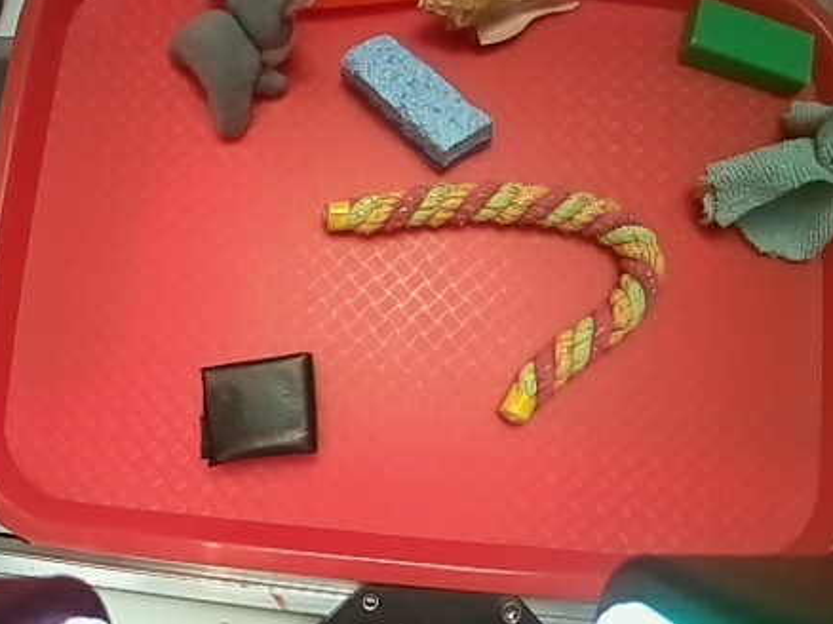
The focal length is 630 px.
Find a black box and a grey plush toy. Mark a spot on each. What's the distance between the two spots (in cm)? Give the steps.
Black box: at (261, 409), depth ≈ 26.4 cm
Grey plush toy: at (238, 48), depth ≈ 27.2 cm
Difference across the image ≈ 16.0 cm
Depth difference = 27.2 − 26.4 = 0.8 cm
Distance = √(difference across the image² + depth difference²) = √(16.0² + 0.8²) = 16.0 cm
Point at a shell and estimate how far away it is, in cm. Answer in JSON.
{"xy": [491, 6], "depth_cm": 28.3}
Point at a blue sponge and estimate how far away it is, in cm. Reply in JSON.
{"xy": [415, 97], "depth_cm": 28.2}
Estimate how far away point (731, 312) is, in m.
0.28
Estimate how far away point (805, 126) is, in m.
0.28
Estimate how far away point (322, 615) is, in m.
0.28
